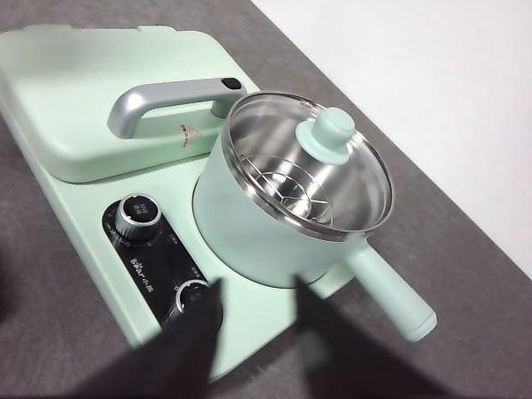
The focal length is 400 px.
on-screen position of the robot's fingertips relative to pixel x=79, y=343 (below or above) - Above.
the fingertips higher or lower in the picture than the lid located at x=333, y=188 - Lower.
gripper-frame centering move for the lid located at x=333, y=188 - Right: 7.3 centimeters / down: 6.1 centimeters.
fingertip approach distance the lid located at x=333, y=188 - 25.3 centimeters.
